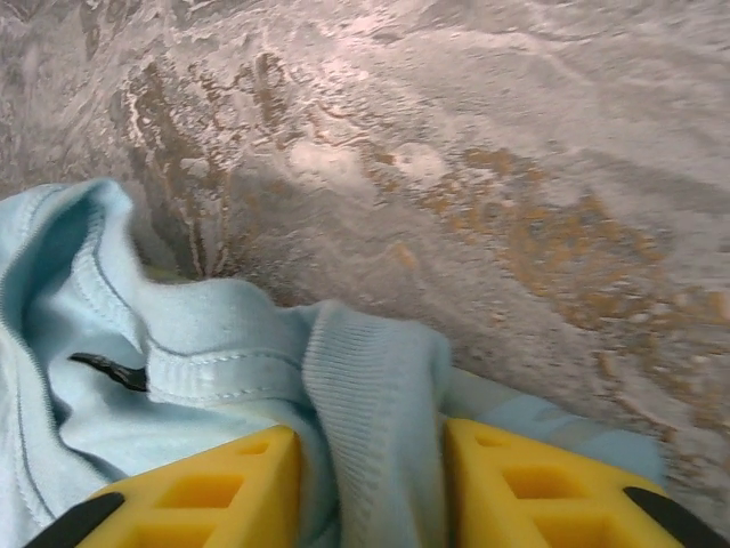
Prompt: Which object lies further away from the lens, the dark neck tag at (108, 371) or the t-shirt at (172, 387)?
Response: dark neck tag

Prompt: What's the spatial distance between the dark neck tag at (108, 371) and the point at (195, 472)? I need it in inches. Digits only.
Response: 2.8

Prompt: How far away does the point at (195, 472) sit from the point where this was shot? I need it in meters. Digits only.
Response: 0.072

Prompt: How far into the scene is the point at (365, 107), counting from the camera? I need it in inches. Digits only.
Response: 5.5

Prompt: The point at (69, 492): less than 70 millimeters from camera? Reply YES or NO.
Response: NO

